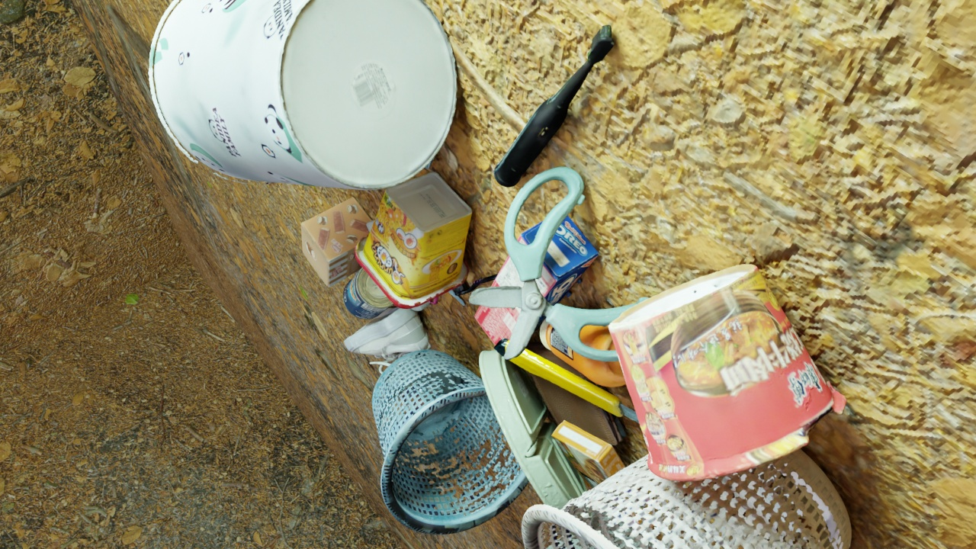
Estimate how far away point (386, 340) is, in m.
1.129
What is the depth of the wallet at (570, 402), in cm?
77.9
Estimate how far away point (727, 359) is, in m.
0.433
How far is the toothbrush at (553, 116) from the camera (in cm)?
56.9
